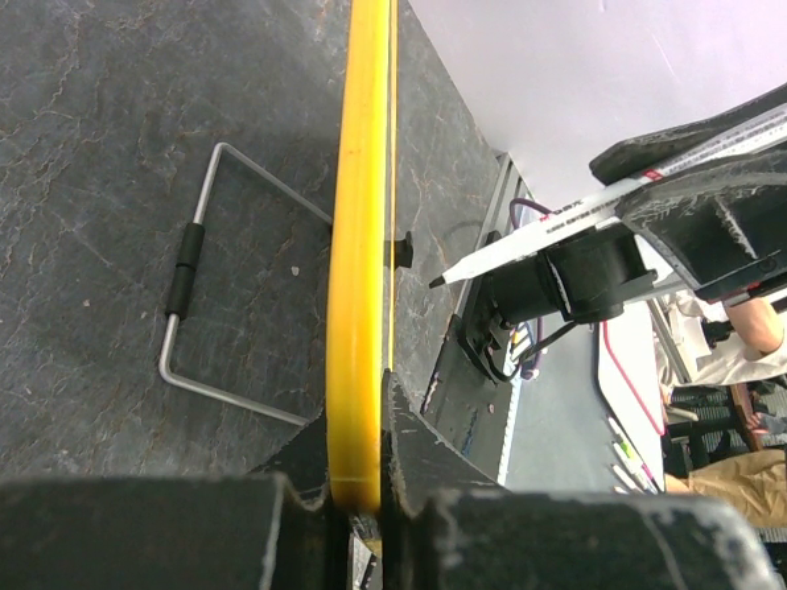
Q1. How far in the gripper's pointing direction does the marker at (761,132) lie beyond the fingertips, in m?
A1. 0.072

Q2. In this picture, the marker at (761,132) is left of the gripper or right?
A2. right

